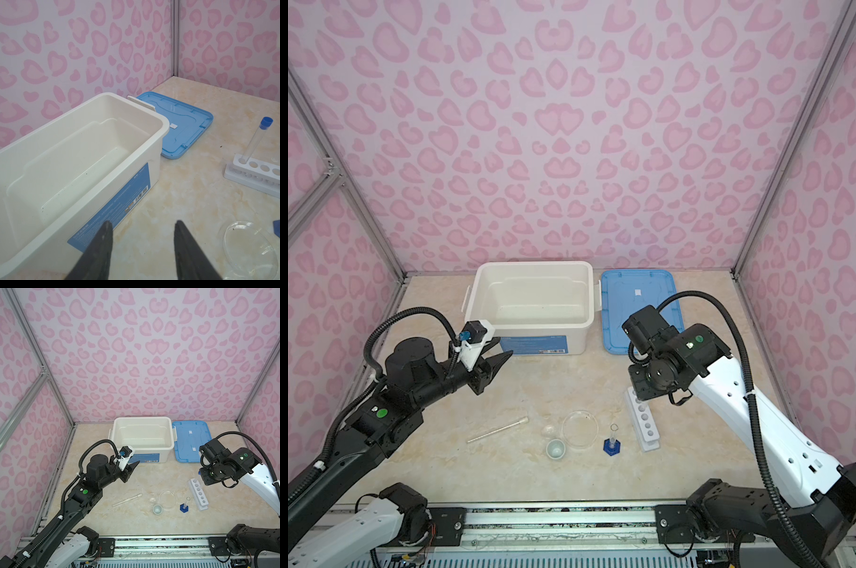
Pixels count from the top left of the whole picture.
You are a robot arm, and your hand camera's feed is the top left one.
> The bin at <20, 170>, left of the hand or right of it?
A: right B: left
B
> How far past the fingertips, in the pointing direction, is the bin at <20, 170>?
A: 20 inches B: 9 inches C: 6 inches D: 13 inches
B
